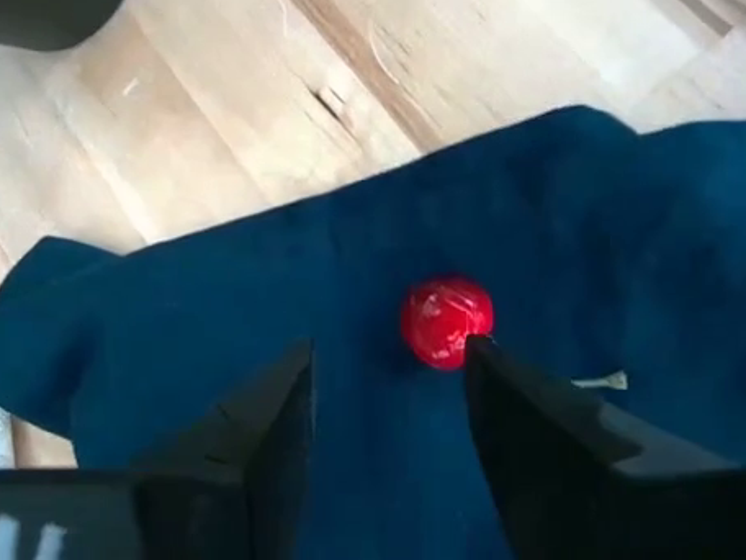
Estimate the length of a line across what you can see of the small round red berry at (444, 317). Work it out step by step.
Real span ≈ 2.3 cm
Opposite edges: (413, 353), (476, 283)
Span in the image = √((476 − 413)² + (353 − 283)²) = 94 px
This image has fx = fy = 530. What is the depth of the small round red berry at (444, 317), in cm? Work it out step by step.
Distance from the camera = focal length × real span ÷ span in the image = 530 × 2.3 ÷ 94 = 13.0 cm
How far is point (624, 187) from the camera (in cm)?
11.8
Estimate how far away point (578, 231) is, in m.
0.123
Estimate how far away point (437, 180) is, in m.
0.137
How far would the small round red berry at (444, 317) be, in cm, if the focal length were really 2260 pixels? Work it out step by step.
Distance from the camera = focal length × real span ÷ span in the image = 2260 × 2.3 ÷ 94 = 55.3 cm
